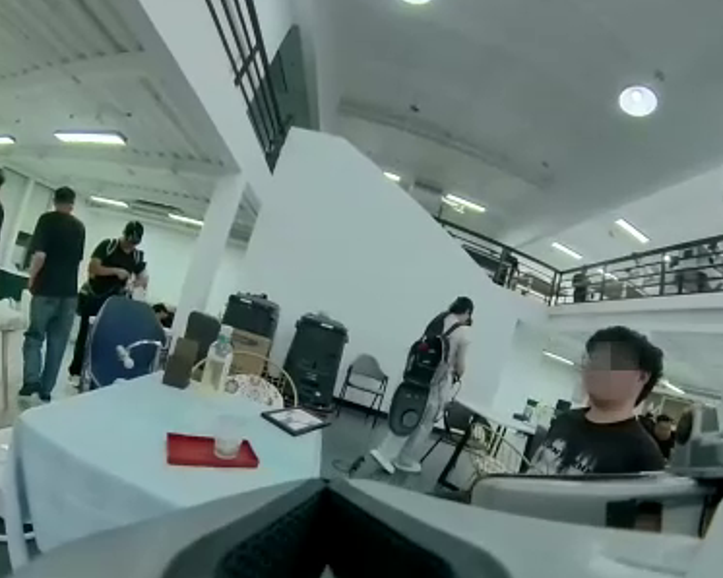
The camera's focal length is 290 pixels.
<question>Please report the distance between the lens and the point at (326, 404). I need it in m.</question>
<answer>~2.96m</answer>
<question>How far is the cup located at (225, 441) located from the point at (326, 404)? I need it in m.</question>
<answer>~2.62m</answer>
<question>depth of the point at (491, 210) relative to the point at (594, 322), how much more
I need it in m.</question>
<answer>~3.35m</answer>
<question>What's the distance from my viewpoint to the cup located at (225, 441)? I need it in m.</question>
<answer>~0.51m</answer>
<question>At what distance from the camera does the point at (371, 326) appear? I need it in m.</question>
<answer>~3.68m</answer>
